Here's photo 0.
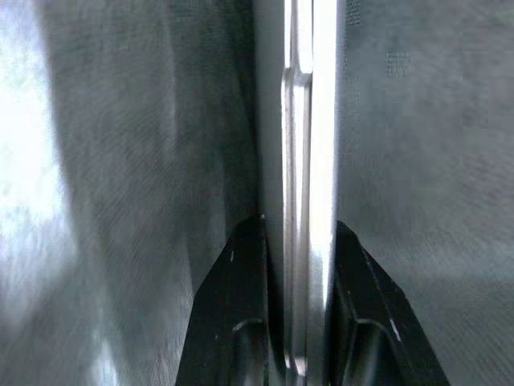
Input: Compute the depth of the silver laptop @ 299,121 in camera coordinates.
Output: From where the picture was taken, the silver laptop @ 299,121 is about 5.9 cm away.
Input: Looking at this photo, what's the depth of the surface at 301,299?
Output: Seen from the camera, the surface at 301,299 lies at a depth of 6.4 cm.
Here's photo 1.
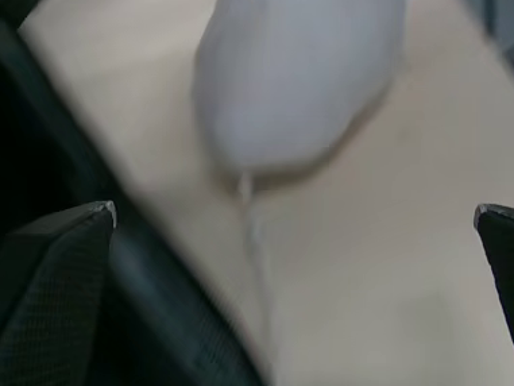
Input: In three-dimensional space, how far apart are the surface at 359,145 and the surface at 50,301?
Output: The actual distance between the surface at 359,145 and the surface at 50,301 is close to 12.5 cm.
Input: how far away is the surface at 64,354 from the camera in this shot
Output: The picture puts the surface at 64,354 at a depth of 7.6 cm.
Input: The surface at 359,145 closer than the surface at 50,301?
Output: No.
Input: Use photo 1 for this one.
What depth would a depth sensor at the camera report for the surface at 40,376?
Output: The distance from the camera to the surface at 40,376 is 6.8 cm.
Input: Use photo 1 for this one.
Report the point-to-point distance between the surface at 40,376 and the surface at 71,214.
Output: As the crow flies, the surface at 40,376 to the surface at 71,214 is 3.1 cm.
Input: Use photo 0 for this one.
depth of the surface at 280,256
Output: Measured from the camera, the surface at 280,256 is 6.7 cm away.
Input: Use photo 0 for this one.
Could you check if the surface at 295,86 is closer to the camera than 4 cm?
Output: No.
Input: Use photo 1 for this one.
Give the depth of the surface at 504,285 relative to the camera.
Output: The range from the camera to the surface at 504,285 is 9.6 cm.
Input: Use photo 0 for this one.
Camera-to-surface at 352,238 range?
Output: The picture puts the surface at 352,238 at a depth of 7.9 cm.
